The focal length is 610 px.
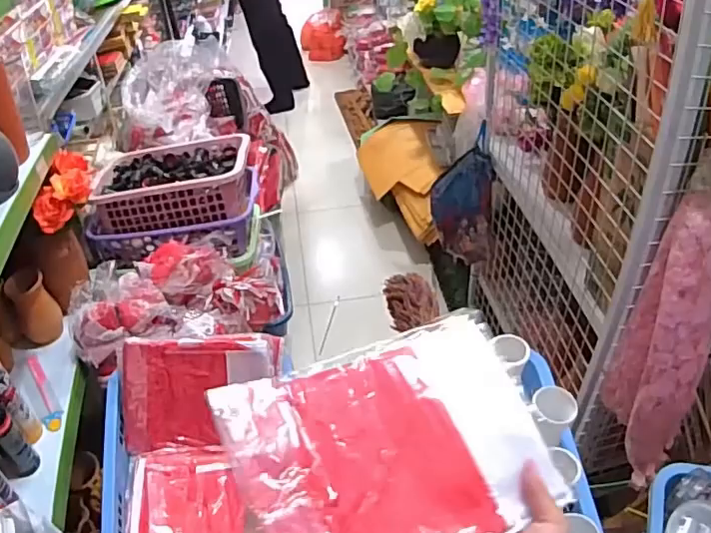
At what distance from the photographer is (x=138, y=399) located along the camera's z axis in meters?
0.930

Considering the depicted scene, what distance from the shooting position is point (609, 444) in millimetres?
1324

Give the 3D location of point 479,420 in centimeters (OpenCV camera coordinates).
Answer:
(9.7, 12.1, 46.4)

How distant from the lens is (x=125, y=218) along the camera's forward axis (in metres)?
1.457

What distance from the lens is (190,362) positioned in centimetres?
95.8

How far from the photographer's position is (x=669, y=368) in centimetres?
93.9

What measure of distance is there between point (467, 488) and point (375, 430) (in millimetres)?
85

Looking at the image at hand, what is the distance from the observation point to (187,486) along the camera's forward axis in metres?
0.881

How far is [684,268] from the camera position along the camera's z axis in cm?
85.7

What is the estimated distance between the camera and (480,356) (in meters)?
0.502

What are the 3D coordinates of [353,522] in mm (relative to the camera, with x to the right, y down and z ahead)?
(-1, 189, 424)

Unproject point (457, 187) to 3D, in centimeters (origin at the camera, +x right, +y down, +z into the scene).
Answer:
(30.7, -23.6, 181.3)

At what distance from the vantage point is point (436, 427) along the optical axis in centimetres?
46.5
